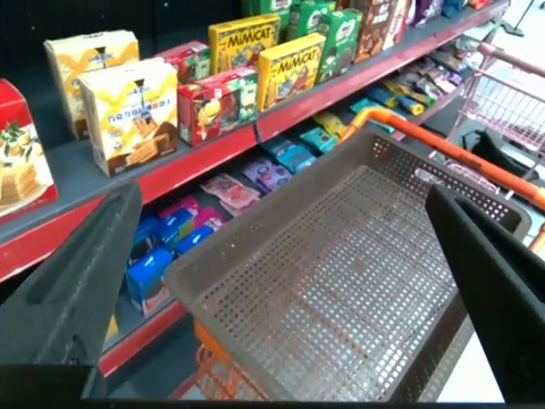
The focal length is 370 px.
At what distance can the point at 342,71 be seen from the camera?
34.41 inches

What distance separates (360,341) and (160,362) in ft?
2.70

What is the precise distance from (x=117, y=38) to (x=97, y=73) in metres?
0.11

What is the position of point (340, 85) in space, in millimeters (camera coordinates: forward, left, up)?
(858, -155, 274)

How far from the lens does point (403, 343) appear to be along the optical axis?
0.59 meters

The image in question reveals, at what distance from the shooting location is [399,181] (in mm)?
809

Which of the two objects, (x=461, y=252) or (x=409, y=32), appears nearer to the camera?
(x=461, y=252)

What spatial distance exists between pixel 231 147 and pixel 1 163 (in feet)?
1.16

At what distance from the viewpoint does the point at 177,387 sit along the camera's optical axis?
113.7cm

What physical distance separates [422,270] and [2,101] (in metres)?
0.69

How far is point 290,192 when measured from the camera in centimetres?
66.6

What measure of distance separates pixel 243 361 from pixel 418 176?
1.769 ft

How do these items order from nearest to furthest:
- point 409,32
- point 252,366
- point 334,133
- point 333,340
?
point 252,366 < point 333,340 < point 409,32 < point 334,133

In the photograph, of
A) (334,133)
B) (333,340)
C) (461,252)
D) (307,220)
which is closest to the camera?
(461,252)

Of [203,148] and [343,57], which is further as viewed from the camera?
[343,57]

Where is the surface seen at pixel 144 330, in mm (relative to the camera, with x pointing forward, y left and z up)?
(845, 295, -290)

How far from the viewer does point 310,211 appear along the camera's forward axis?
2.398ft

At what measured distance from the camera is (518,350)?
0.08 metres

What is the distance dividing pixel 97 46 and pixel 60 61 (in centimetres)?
5.4

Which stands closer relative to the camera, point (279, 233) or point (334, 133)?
point (279, 233)

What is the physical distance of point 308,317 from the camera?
592mm

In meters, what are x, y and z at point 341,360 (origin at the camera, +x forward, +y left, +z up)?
(0.554, -0.102, -0.233)

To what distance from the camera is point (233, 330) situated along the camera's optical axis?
556mm
